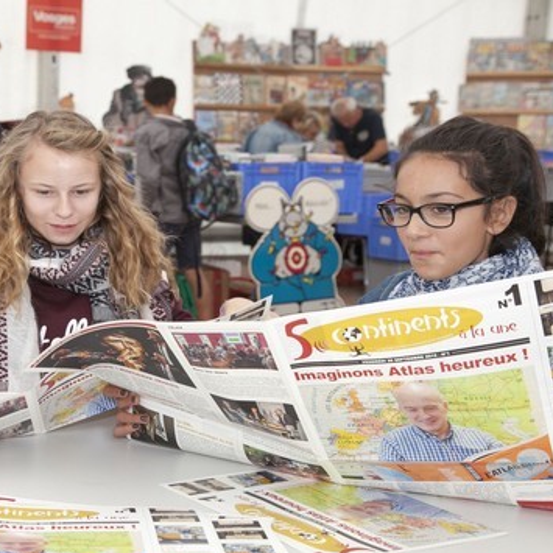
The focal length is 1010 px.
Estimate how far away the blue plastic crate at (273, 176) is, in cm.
569.1
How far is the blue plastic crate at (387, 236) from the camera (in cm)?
598.4
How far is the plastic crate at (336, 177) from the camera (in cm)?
571.9
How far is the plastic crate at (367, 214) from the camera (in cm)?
596.1
